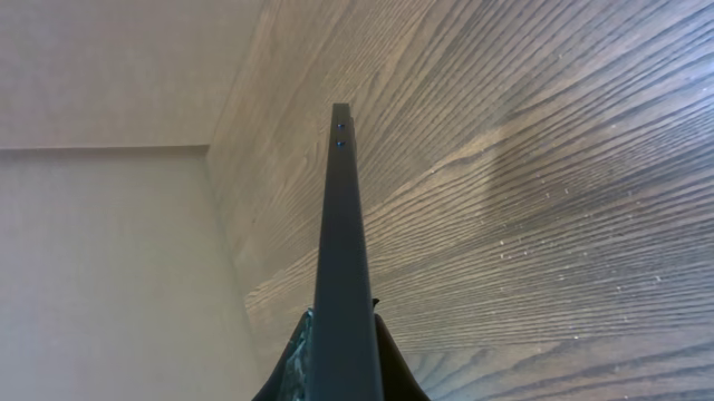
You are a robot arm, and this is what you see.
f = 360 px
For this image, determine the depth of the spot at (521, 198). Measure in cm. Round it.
27 cm
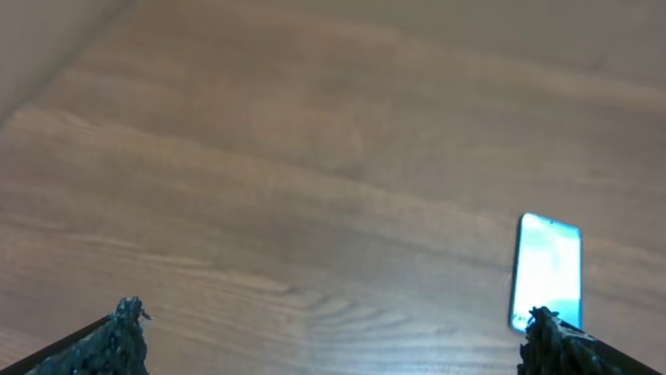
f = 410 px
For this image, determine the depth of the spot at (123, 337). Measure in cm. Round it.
9 cm
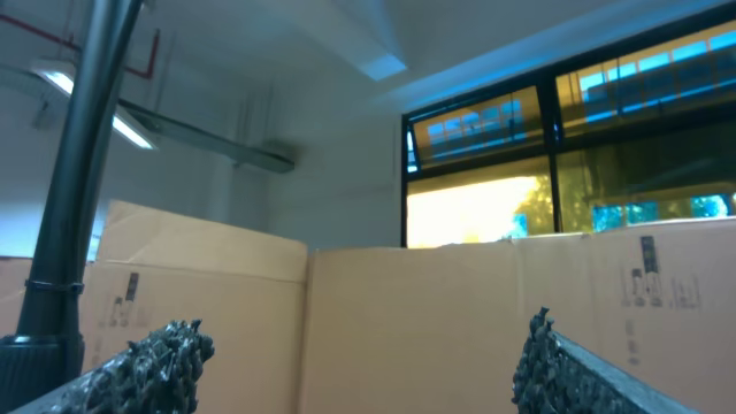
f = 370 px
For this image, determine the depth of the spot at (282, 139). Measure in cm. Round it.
382 cm
